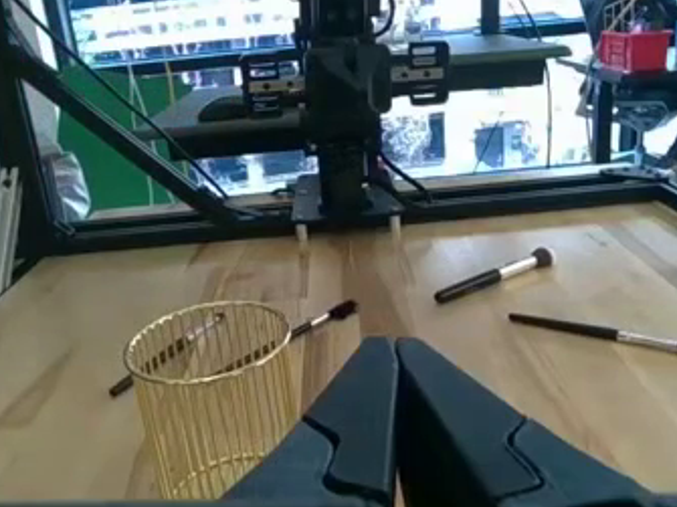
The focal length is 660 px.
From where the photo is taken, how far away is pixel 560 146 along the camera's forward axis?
2.94 meters

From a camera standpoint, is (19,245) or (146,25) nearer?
(19,245)

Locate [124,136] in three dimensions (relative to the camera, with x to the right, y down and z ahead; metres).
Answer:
(-0.237, -0.130, 0.725)

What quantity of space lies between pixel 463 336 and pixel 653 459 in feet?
0.57

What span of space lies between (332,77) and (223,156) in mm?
697

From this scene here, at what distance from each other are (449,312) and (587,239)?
21.7cm

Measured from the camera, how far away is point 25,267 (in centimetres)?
73.2

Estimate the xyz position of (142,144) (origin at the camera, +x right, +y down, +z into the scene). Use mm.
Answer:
(-220, -123, 736)

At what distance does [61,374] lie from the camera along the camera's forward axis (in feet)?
1.64

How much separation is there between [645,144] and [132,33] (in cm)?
258.8

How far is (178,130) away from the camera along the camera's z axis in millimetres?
1172

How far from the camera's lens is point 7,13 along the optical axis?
25.80 inches

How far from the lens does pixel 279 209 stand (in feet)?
2.65

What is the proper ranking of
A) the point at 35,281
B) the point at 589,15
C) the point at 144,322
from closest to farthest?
the point at 144,322
the point at 35,281
the point at 589,15

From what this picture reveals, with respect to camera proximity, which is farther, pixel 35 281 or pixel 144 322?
pixel 35 281

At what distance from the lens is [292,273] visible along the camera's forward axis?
65.1 centimetres

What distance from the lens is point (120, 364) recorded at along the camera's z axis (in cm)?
50.8

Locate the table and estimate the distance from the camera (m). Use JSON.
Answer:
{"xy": [651, 370], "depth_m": 0.434}
